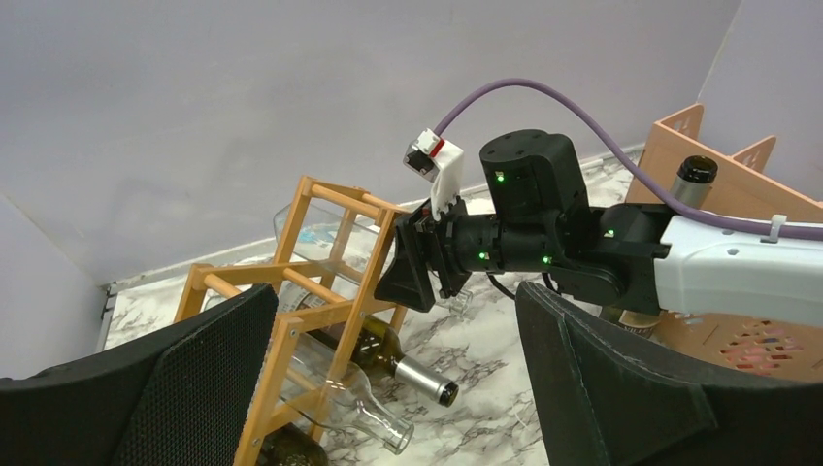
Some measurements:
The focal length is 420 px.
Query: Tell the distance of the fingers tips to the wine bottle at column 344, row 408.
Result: Approx. 27.9 cm
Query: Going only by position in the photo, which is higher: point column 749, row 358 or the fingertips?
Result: The fingertips
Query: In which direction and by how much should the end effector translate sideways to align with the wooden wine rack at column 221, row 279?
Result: 17.6 cm to the left
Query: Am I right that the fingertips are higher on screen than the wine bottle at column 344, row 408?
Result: Yes
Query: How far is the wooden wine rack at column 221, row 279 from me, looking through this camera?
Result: Approx. 39.9 cm
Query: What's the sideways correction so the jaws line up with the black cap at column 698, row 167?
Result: 25.8 cm to the right
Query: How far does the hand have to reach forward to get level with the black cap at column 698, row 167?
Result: Approx. 20.0 cm
